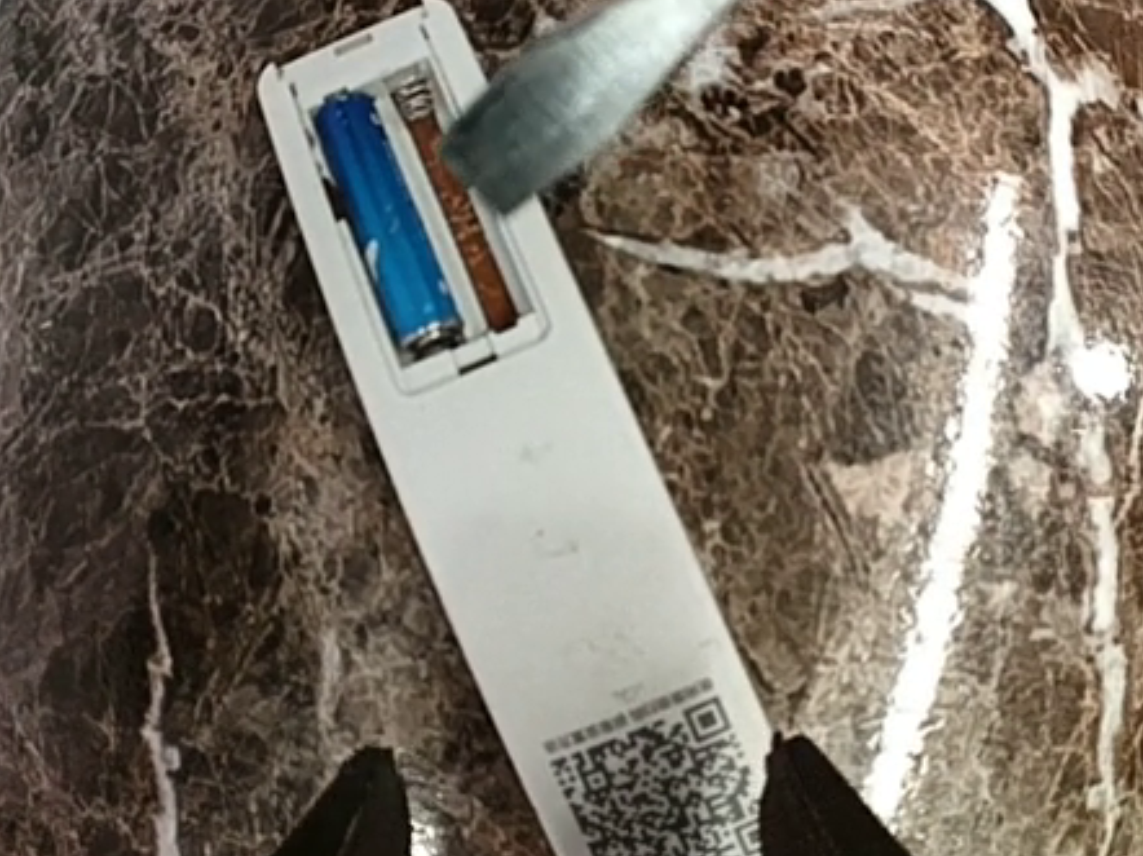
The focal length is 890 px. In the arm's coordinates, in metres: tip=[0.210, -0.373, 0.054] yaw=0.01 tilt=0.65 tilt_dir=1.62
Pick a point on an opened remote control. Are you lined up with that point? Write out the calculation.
Opened remote control: at (536, 544)
Going straight down, the gripper lands at: (590, 742)
Error right in the picture: about -0.007 m
Error up in the picture: about 0.028 m
Picture right, in the arm's axes = (cos(yaw), sin(yaw)) = (cos(0.01), sin(0.01)) = (1.000, 0.010)
Picture up, in the arm's axes = (-sin(yaw), cos(yaw)) = (-0.010, 1.000)
Move = error right * picture right + error up * picture up = -0.007 * (1.000, 0.010) + 0.028 * (-0.010, 1.000) = (-0.007, 0.028) m
Target = tip + move = (0.210, -0.373) + (-0.007, 0.028) = (0.203, -0.345) m
Length of the move = sqrt((-0.007)^2 + 0.028^2) = 0.029 m
Lined up (within 0.02 m)? 0.029 >= 0.02, so no
